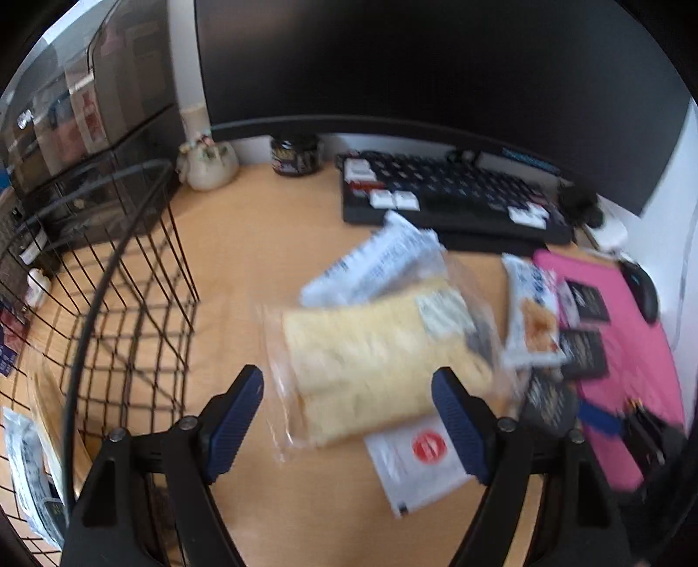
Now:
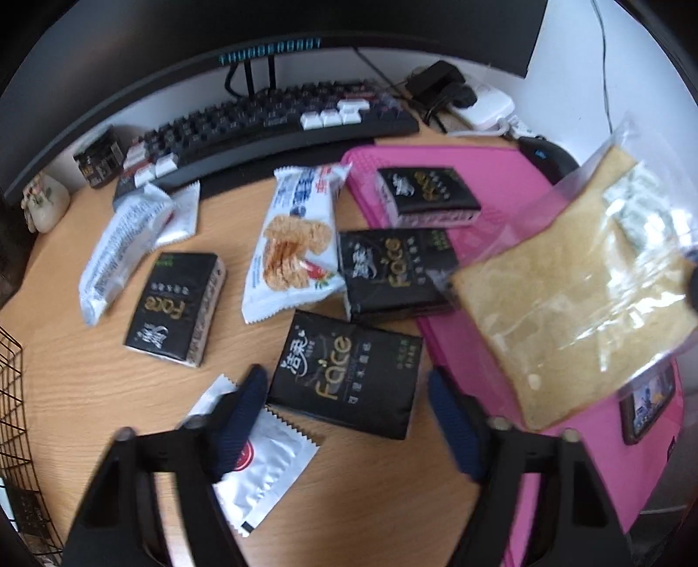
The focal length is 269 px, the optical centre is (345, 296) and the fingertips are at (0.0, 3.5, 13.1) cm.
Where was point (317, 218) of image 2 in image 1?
[553, 311]
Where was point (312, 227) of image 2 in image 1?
[550, 316]
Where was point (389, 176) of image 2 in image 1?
[572, 288]
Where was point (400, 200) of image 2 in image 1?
[580, 309]
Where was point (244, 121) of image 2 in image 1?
[468, 191]
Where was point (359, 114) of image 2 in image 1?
[543, 221]
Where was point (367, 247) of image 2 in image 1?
[569, 337]
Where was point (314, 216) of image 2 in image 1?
[551, 309]
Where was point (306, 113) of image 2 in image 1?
[511, 206]
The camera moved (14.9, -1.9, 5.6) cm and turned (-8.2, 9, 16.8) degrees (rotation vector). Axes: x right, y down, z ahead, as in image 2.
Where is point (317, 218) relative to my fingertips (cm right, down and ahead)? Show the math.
Match in image 1: (553, 311)
Lens distortion: too large to triangulate
Depth ≈ 13.8 cm
Right of the camera ≈ -1.5 cm
Down from the camera ≈ -4.2 cm
Offset = (right, down, depth) - fingertips = (-1.5, -4.2, 13.8) - (0.0, 3.5, 13.1) = (-1.5, -7.7, 0.7) cm
Between the fingers? no
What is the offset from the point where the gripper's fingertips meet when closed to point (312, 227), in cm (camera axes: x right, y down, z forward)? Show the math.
Match in image 1: (550, 316)
Lens distortion: too large to triangulate
Depth ≈ 13.6 cm
Right of the camera = (x - centre x) * depth / focal length = (312 - 345) * 13.6 / 269 = -1.7 cm
Down from the camera = (y - centre y) * depth / focal length = (227 - 296) * 13.6 / 269 = -3.5 cm
Offset = (right, down, depth) - fingertips = (-1.7, -3.5, 13.6) - (0.0, 3.5, 13.1) = (-1.7, -7.0, 0.5) cm
Between the fingers? no
